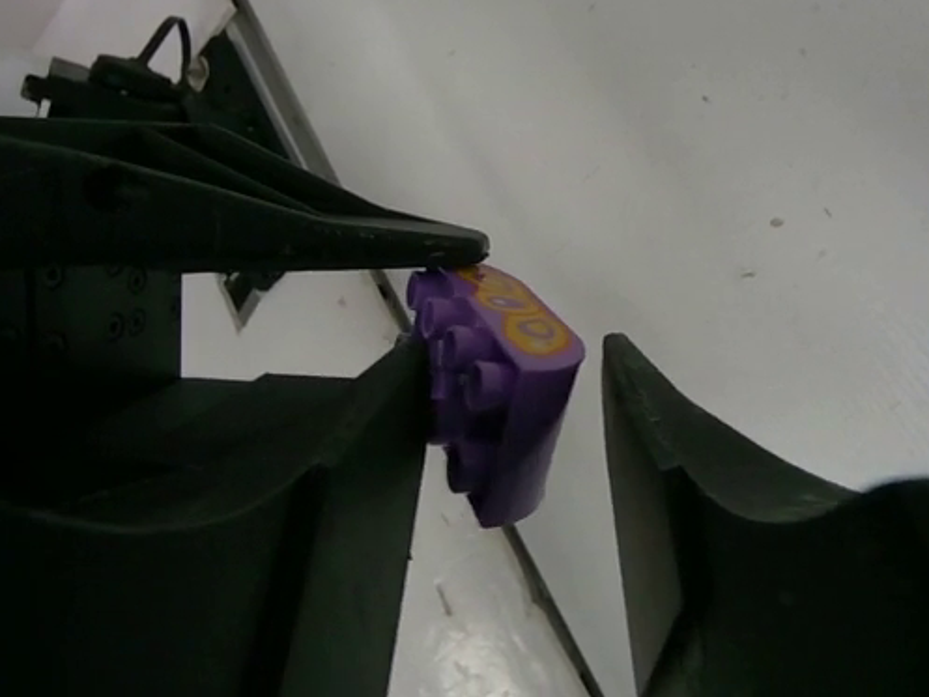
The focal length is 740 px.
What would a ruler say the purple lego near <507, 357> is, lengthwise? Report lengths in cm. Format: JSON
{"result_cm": 5}

